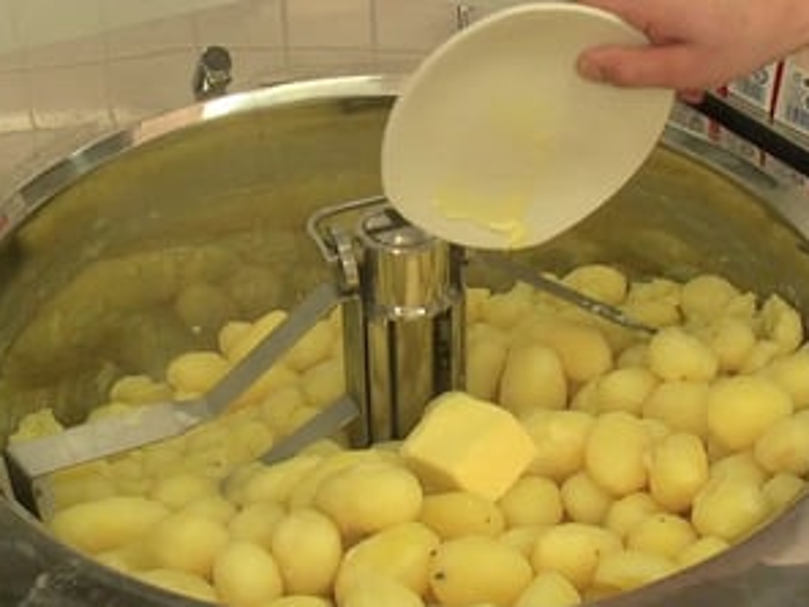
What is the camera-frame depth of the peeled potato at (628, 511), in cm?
73.6
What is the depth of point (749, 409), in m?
0.754
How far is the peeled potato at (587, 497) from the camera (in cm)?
75.7
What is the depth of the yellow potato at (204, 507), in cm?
72.5
